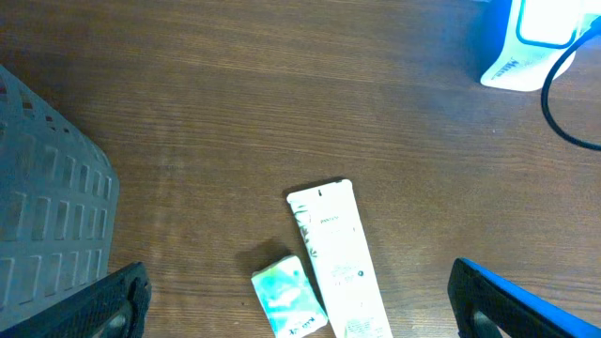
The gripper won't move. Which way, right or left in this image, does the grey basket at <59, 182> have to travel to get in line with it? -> right
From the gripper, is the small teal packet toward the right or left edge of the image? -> left
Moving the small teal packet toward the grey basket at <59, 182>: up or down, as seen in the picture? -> up
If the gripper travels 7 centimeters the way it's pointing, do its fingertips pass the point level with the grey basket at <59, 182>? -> no
